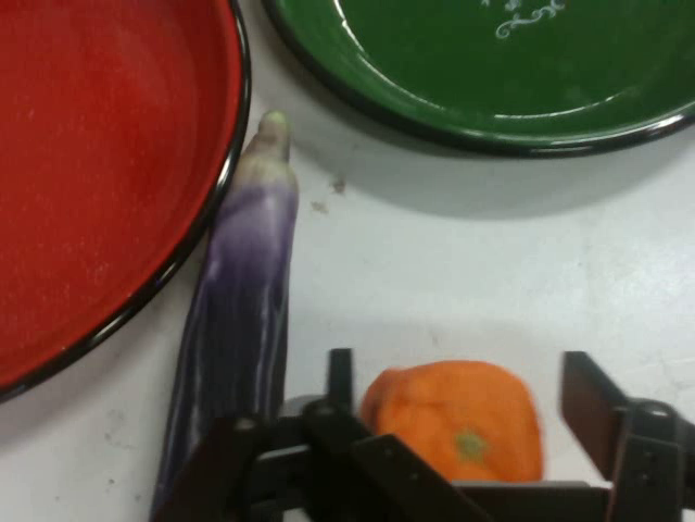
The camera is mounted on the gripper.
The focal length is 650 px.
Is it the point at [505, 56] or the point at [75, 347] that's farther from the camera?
The point at [505, 56]
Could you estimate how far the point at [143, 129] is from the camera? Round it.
27 centimeters
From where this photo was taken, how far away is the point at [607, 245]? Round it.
24 centimeters
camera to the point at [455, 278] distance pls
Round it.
24 centimeters
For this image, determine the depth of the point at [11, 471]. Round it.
23 centimeters
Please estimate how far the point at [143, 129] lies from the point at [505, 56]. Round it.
15 centimeters
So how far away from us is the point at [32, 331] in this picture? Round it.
24 centimeters
